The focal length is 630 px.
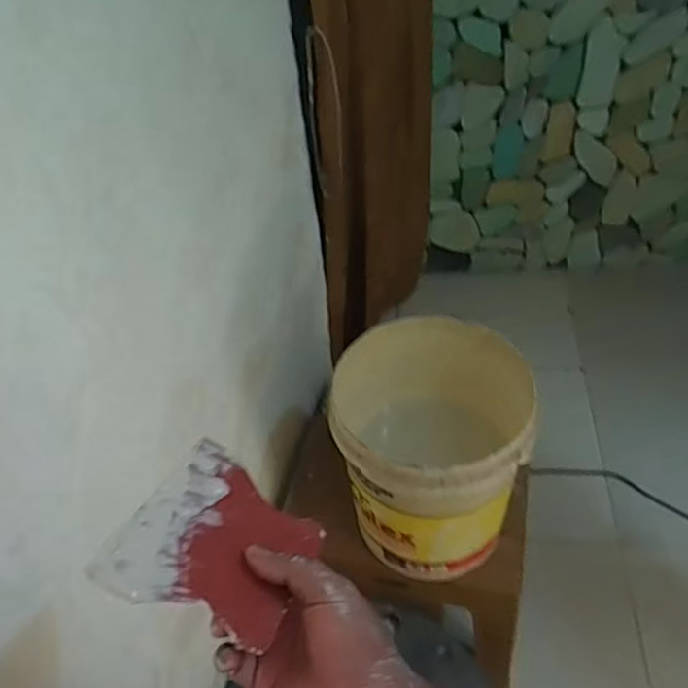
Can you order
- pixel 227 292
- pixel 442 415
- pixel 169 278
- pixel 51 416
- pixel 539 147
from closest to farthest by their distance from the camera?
pixel 51 416
pixel 169 278
pixel 227 292
pixel 442 415
pixel 539 147

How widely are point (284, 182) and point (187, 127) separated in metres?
0.31

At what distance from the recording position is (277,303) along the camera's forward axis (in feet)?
3.77

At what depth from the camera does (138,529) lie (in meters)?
0.38

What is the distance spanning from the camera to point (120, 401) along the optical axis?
0.69m

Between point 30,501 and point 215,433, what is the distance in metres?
0.38

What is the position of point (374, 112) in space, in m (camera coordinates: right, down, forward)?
(0.074, -0.560, 1.520)

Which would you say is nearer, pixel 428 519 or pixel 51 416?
pixel 51 416

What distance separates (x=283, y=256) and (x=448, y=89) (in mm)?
962

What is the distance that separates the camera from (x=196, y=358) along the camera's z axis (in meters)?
0.87

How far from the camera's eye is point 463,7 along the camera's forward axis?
1634 mm

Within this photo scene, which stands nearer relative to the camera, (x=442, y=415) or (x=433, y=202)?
(x=442, y=415)

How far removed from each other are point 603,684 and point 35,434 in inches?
59.26

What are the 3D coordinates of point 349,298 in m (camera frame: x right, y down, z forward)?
(0.013, -0.111, 1.541)

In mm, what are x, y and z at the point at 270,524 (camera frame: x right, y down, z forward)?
(-48, 118, 413)

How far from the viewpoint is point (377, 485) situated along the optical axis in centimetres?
91.4

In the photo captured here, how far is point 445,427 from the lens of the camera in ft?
3.62

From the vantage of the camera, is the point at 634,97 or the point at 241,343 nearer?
the point at 241,343

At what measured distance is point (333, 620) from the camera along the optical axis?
0.35 m

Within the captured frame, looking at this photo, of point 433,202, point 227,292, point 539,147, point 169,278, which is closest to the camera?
point 169,278

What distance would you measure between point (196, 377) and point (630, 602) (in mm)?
1218

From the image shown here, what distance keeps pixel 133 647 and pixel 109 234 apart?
20.55 inches

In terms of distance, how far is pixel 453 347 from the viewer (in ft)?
3.53
